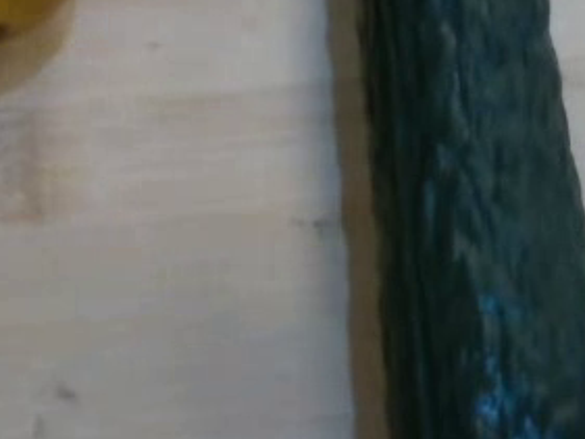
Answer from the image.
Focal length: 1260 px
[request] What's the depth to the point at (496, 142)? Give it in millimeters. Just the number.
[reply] 213
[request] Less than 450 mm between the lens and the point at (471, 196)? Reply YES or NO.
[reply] YES
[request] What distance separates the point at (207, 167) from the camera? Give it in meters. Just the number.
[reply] 0.249
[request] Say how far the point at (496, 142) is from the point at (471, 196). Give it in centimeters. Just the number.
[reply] 1.1
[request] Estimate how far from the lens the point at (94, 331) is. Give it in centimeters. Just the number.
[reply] 23.8
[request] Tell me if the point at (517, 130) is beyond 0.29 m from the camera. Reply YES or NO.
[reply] NO
